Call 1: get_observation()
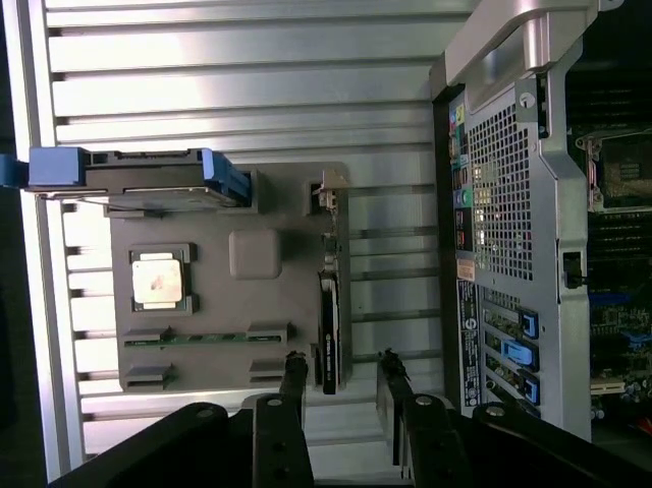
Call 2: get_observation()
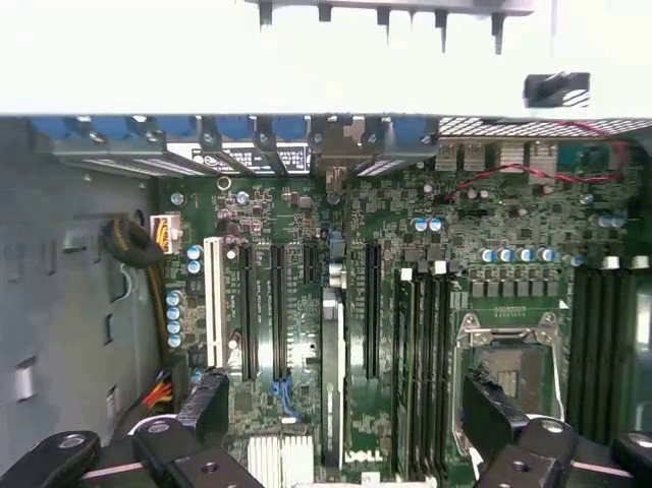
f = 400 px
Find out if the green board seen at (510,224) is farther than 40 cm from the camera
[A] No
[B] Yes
A

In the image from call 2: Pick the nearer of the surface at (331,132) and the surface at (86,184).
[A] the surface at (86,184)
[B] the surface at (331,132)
B

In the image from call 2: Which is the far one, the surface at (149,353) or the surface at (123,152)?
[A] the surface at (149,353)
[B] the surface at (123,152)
A

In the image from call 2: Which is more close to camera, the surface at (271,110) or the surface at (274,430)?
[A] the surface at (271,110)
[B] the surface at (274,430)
A

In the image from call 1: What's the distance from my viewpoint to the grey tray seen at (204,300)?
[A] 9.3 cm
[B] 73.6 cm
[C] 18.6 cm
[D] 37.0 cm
D

